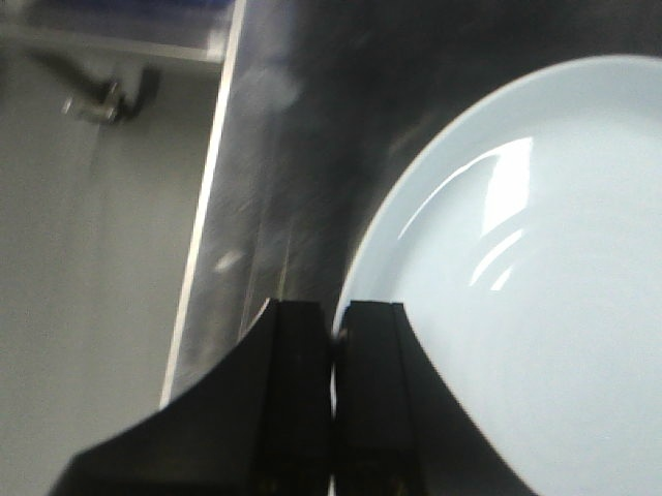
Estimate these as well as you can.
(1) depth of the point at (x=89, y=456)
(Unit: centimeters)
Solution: Estimated at 6.3 cm.
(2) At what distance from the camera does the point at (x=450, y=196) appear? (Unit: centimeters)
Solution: The point at (x=450, y=196) sits about 16.3 cm away.
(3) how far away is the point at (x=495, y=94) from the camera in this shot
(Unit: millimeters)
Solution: 159 mm or so.
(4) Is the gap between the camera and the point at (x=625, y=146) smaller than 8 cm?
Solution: no
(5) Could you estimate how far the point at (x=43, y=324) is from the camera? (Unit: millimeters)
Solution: Depth: 1002 mm.
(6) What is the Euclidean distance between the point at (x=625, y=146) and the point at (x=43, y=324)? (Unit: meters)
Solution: Somewhere around 1.069 m.
